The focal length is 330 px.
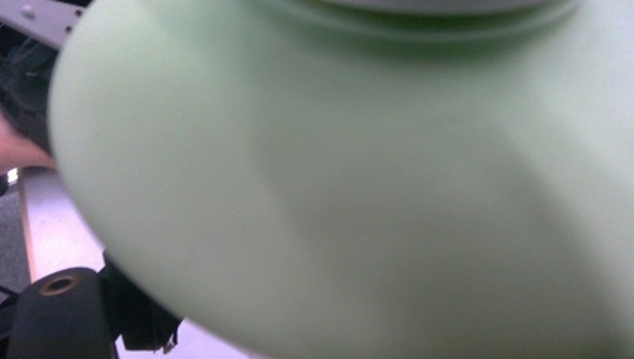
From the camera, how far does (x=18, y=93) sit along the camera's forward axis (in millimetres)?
219

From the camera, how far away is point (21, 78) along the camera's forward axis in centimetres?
21.4

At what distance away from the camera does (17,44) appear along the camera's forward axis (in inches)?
8.13

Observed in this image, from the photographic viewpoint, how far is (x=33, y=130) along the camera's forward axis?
0.231m

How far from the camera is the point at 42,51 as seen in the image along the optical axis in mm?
208

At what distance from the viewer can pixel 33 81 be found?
0.712 ft

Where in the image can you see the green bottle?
(359, 186)
